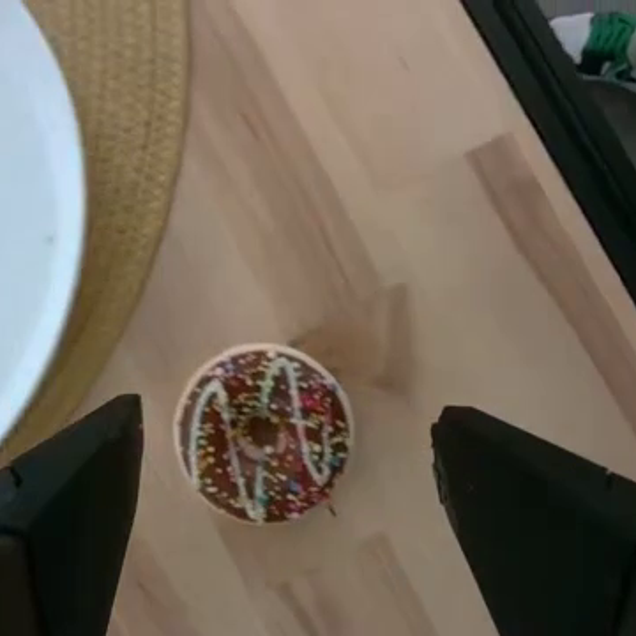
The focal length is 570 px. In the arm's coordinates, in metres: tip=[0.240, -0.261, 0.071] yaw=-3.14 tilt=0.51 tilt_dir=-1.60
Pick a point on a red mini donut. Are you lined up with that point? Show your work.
Red mini donut: at (262, 421)
Where the gripper would land: (277, 422)
Error right in the picture: about -0.004 m
Error up in the picture: about 0.000 m
Picture right, in the arm's axes = (cos(yaw), sin(yaw)) = (cos(-3.14), sin(-3.14)) = (-1.000, -0.002)
Picture up, in the arm's axes = (-sin(yaw), cos(yaw)) = (0.002, -1.000)
Move = error right * picture right + error up * picture up = -0.004 * (-1.000, -0.002) + 0.000 * (0.002, -1.000) = (0.004, 0.000) m
Goal = tip + move = (0.240, -0.261) + (0.004, 0.000) = (0.244, -0.261) m
Length of the move = sqrt(0.004^2 + 0.000^2) = 0.004 m
Lined up (within 0.02 m)? 0.004 < 0.02, so yes
